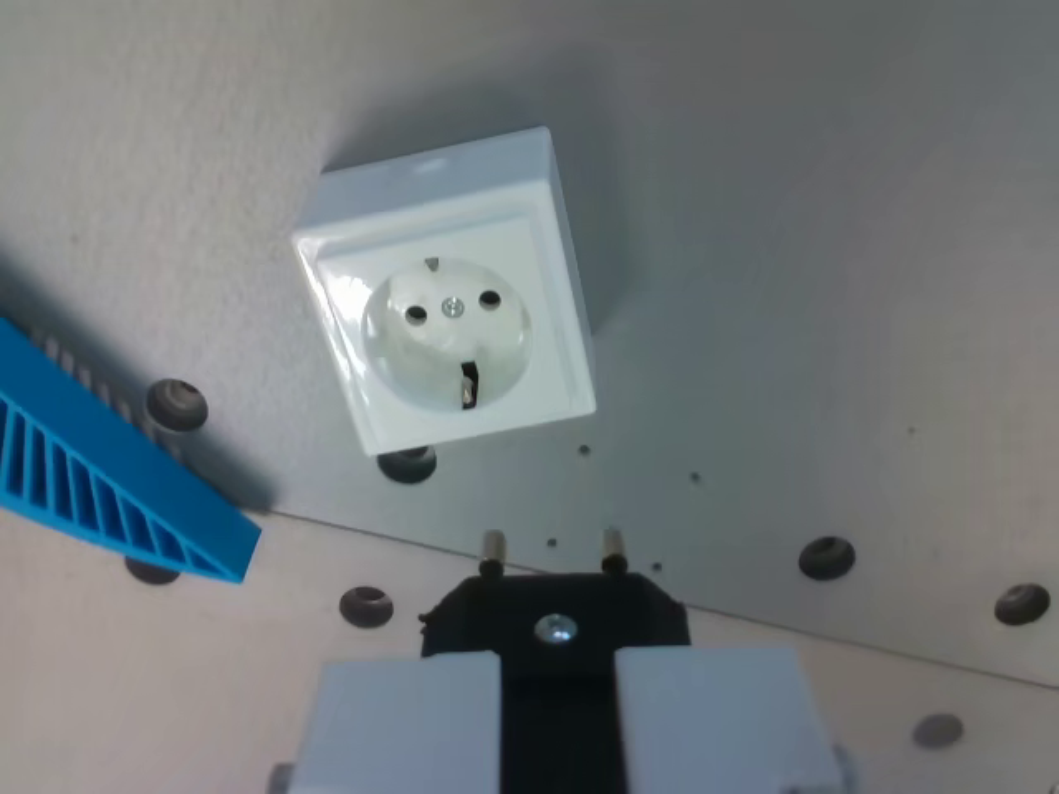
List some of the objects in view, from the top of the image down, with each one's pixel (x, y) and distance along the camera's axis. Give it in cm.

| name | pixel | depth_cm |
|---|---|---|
| white power socket | [445, 288] | 24.8 |
| blue plastic part | [70, 465] | 28.3 |

